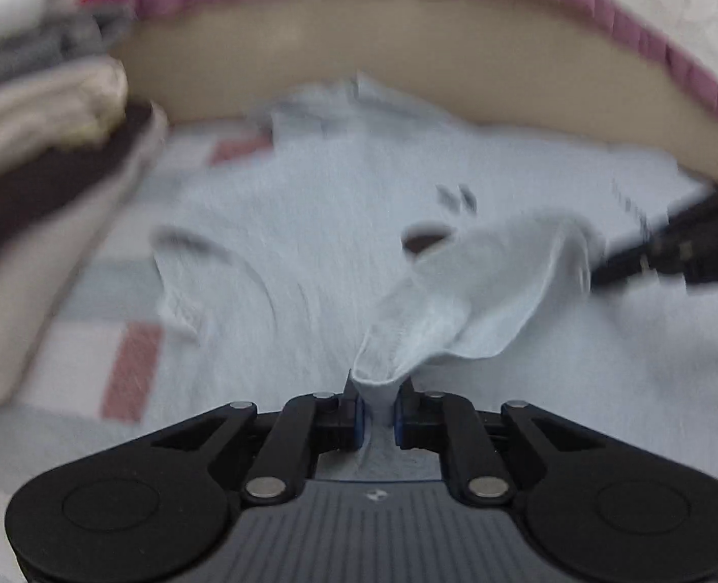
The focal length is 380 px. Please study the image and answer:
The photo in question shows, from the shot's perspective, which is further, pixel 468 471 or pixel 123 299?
pixel 123 299

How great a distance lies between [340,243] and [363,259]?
21 mm

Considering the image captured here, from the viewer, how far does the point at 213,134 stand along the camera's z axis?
40.6 cm

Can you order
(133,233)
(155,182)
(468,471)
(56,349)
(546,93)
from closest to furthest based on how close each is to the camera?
1. (468,471)
2. (56,349)
3. (133,233)
4. (155,182)
5. (546,93)

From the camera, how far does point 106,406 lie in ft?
0.580

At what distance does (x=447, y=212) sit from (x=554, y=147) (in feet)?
0.816

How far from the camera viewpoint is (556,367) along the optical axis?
0.627ft

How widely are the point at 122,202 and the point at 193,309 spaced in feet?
0.616

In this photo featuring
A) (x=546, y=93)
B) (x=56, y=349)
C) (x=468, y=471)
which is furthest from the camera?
(x=546, y=93)

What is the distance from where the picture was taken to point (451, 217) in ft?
0.928

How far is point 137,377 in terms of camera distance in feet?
0.636

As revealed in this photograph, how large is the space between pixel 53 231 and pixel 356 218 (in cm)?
23.1

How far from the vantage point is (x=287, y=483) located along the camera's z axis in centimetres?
6.1

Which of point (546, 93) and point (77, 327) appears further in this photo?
point (546, 93)

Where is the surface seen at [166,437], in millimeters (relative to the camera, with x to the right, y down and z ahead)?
(-44, 33, 75)

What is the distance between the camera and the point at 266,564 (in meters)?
0.041

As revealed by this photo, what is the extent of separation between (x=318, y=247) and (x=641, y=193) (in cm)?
39.9

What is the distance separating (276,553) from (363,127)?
370 mm

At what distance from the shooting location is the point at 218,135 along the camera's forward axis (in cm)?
40.4

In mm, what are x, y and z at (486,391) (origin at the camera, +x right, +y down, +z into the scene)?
(62, 49, 174)

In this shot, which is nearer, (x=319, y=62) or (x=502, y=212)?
(x=502, y=212)

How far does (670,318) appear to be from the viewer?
0.222m

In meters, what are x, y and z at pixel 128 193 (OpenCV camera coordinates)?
(-0.231, -0.097, 0.320)
